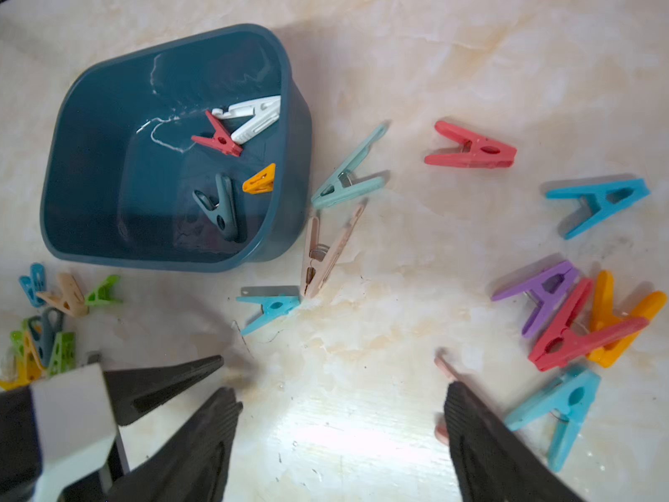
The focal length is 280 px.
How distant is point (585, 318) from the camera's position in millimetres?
168

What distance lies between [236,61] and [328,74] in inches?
3.07

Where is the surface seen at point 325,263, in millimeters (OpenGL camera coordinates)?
(-7, -9, -230)

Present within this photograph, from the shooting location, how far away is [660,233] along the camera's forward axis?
160 mm

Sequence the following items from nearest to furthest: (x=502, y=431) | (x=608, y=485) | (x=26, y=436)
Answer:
(x=502, y=431) → (x=26, y=436) → (x=608, y=485)

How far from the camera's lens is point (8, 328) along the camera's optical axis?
14.60 inches

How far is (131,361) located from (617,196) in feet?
1.38

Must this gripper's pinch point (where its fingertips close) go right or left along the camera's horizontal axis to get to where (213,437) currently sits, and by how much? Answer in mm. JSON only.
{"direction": "left", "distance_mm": 38}

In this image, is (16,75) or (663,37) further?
(16,75)

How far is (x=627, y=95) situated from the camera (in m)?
0.17

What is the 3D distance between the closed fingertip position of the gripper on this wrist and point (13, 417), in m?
0.11

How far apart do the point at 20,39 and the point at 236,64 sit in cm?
52.0

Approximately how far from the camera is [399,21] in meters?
0.23

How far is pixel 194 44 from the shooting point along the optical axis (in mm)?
217

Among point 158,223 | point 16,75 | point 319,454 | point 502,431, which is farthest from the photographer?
point 16,75

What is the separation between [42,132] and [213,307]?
15.21 inches

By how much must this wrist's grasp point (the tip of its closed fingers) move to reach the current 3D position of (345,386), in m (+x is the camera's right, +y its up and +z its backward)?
(0.005, -0.047, -0.118)

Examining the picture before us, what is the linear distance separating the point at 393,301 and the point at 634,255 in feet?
0.48

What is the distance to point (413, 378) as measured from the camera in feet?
0.65

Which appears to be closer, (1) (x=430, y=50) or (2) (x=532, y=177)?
(2) (x=532, y=177)

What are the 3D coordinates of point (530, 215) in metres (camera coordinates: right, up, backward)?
(0.131, 0.022, -0.184)

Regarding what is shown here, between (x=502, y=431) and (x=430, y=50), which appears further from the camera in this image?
(x=430, y=50)

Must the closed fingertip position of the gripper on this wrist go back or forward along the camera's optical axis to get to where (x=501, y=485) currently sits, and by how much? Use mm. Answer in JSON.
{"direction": "back", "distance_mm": 29}

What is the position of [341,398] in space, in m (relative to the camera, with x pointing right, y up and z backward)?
(0.006, -0.103, -0.214)

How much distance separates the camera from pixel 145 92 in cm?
27.2

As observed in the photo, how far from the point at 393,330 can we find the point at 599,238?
0.14 m

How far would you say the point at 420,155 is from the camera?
21.4 cm
